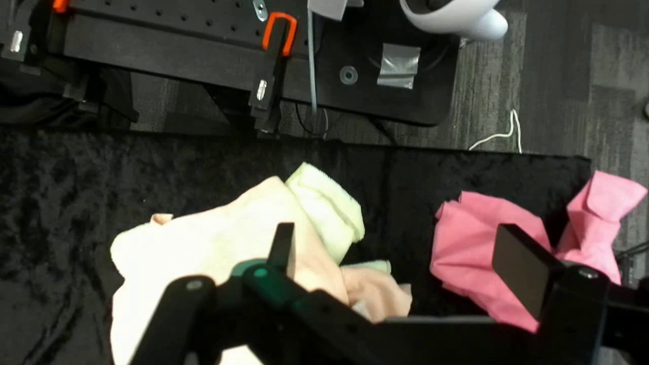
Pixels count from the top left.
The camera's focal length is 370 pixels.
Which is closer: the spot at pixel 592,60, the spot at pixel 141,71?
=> the spot at pixel 141,71
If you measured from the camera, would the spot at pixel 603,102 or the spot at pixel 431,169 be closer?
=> the spot at pixel 431,169
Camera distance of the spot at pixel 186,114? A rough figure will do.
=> 1.3 m
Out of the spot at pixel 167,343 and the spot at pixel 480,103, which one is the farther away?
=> the spot at pixel 480,103
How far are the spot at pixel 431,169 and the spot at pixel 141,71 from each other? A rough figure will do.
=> 0.3 m
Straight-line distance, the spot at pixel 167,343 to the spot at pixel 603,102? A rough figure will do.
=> 1.8 m
